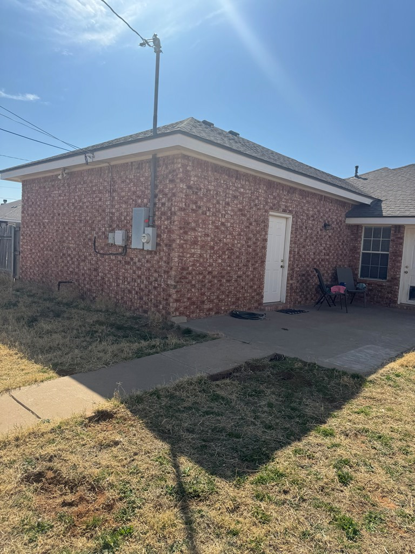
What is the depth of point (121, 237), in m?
8.73
